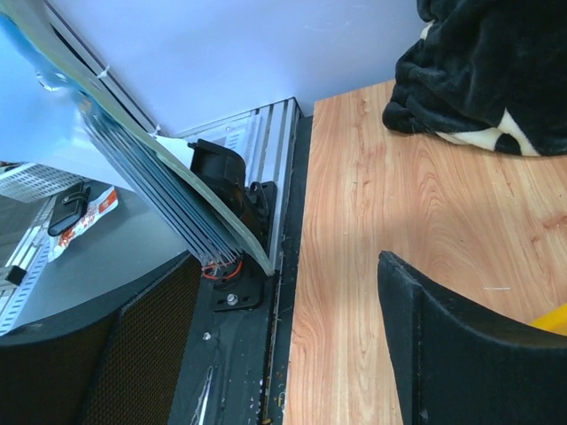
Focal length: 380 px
> Which sits closer to the camera, the surface at (430, 42) or the surface at (482, 358), in this frame?
surface at (482, 358)
> Estimate how far from the lens the surface at (484, 85) is. (Unit: centimetres) Just the number.
39.3
> Estimate depth: the surface at (277, 158). (Unit: centimetres) Just the number.
61.2
> From where this photo was taken, how far away is the surface at (364, 134)? (Unit: centimetres) Just the number.
55.9
> Give the 3D distance separating the surface at (277, 158) and the surface at (277, 148). (Unit: centimetres) Just the number.
2.6
> Less than 120 centimetres between the lens and the surface at (379, 85)? Reply YES or NO.
YES
> the depth at the surface at (277, 148)? (Unit: centimetres) Just the number.
62.8
